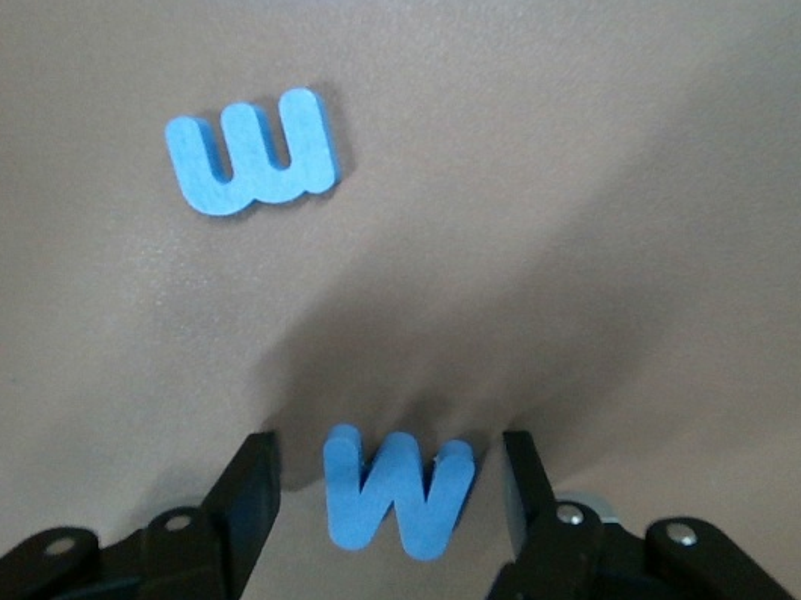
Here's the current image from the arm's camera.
the blue letter at (361, 496) distance from fingertips:
1.6 cm
